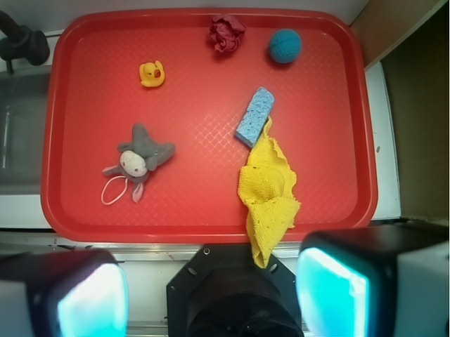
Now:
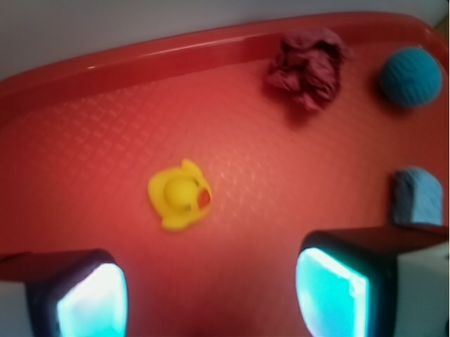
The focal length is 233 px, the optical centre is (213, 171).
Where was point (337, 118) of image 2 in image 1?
[240, 62]
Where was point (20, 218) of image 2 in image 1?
[85, 73]
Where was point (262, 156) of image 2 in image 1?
[195, 70]
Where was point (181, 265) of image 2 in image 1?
[146, 106]
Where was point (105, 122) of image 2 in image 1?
[130, 42]
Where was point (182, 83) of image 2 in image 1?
[169, 31]
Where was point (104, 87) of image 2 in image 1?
[134, 26]
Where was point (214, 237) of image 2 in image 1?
[163, 99]
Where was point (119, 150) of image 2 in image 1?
[133, 54]
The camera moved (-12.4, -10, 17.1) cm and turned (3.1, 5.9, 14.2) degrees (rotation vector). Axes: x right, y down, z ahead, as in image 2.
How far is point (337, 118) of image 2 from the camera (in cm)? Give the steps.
Same point in image 1: (240, 62)
Lens distortion: small
Without the rotation = (240, 62) rotated by (-3.1, -5.9, -14.2) degrees = (190, 77)
Parallax in x = 190 − 337 = -147 px
Pixels from centre = 190 − 213 = -23 px
Depth = (focal length × move right − pixels from centre × move ahead) ÷ parallax = (233 × (-12.4) − (-23) × 17.1) ÷ (-147) = (-2889.2 − (-393.3)) ÷ (-147) = -2495.9 ÷ (-147) = 17.0 cm
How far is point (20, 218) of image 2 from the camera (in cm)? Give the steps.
Same point in image 1: (85, 73)
Lens distortion: too large to triangulate
Estimated depth ≈ 13.4 cm
